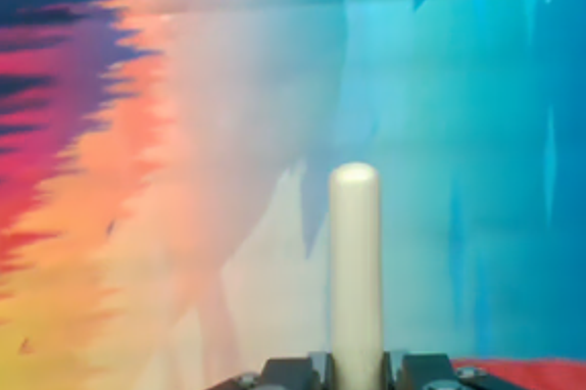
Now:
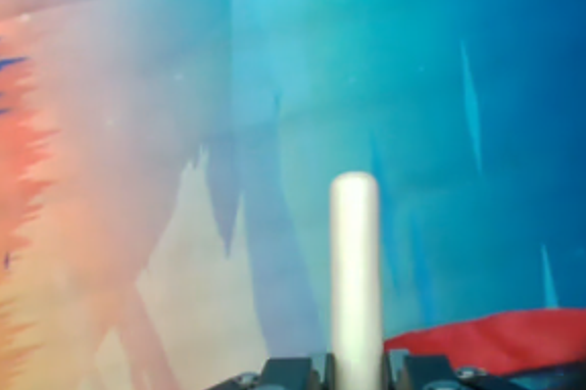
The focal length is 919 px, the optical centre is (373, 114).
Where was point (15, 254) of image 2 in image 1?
[118, 223]
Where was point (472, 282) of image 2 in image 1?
[523, 329]
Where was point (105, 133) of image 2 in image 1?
[216, 131]
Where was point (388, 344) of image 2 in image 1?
hidden
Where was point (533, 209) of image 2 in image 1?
out of view
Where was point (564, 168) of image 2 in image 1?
out of view
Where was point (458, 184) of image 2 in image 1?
[524, 235]
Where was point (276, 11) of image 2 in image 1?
[387, 49]
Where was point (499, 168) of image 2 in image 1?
[564, 227]
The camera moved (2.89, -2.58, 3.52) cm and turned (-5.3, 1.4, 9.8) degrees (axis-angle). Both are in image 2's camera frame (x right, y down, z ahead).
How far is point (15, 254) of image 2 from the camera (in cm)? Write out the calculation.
Match in image 1: (118, 223)
Lens distortion: small
With the camera's turn undone = (118, 223) rotated by (5.3, -1.4, -9.8) degrees = (111, 182)
Shift in x = 111 - 15 = 96 px
Pixels from centre = 111 - 373 = -262 px
Depth = (focal length * move right - pixels from centre * move ahead) / shift = (919 * 2.89 - (-262) * 3.52) / 96 = (2655.91 - (-922.24)) / 96 = 3578.15 / 96 = 37.3 cm
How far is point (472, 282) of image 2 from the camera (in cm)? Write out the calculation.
Match in image 1: (523, 329)
Lens distortion: small
With the camera's turn undone = (523, 329) rotated by (5.3, -1.4, -9.8) degrees = (524, 215)
Shift in y = 215 - 282 = -67 px
Pixels from centre = 215 - 114 = 101 px
Depth = (focal length * move down - pixels from centre * move ahead) / shift = (919 * (-2.58) - 101 * 3.52) / (-67) = (-2371.02 - 355.52) / (-67) = -2726.54 / (-67) = 40.7 cm
